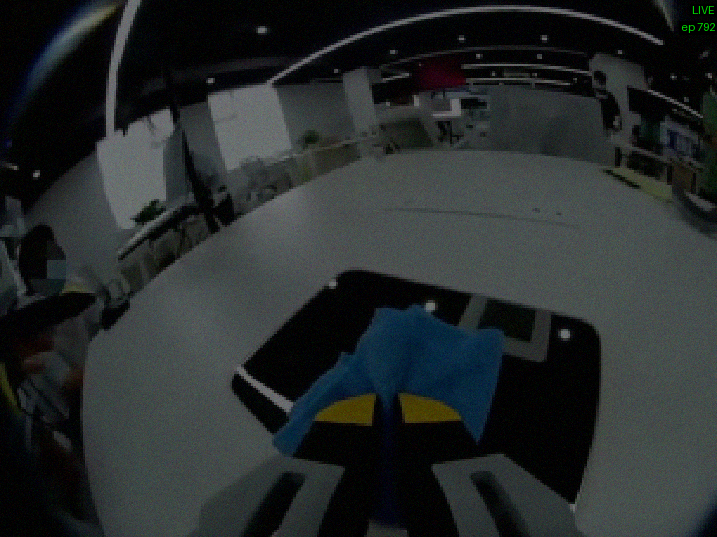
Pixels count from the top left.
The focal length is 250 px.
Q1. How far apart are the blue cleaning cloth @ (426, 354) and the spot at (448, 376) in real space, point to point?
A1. It's about 18 mm.

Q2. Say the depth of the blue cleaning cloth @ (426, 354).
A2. That's 125 mm.

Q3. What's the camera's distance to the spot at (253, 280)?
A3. Somewhere near 298 mm.

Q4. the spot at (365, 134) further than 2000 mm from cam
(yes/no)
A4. Yes.

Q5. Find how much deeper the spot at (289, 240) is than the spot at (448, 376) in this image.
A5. It's 273 mm deeper.

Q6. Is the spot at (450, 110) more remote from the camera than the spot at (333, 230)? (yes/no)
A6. Yes.

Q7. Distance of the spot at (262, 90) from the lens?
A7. Maybe 3994 mm.

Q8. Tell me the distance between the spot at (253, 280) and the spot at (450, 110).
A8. It comes to 2848 mm.

